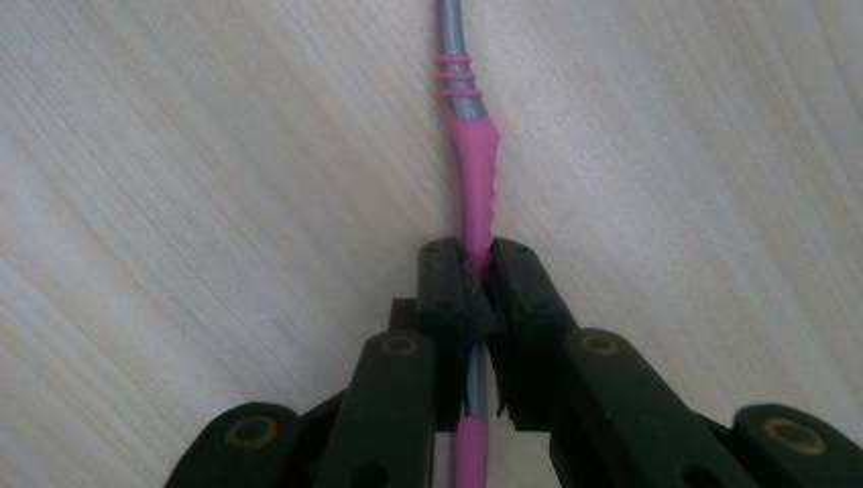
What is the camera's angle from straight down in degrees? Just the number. 12
